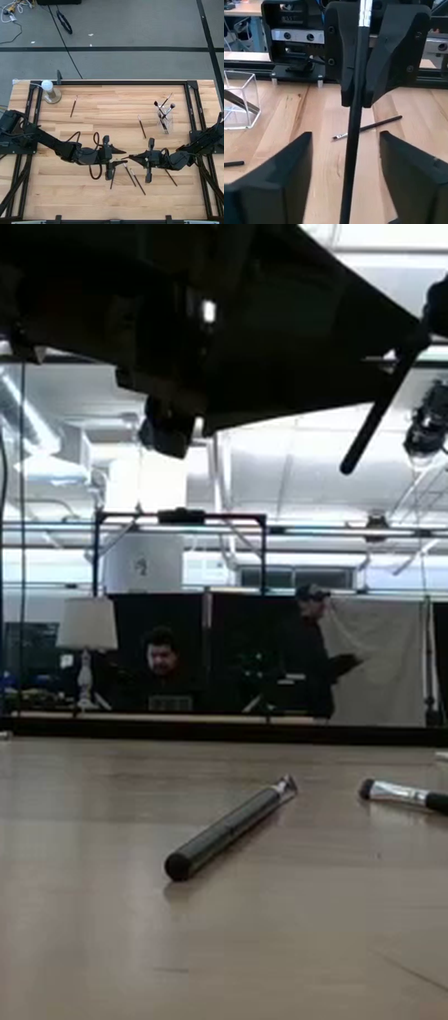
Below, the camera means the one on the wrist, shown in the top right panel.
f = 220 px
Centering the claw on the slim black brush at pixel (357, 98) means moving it 4 mm to the right and 23 mm up.
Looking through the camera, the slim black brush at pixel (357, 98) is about 103 mm away.
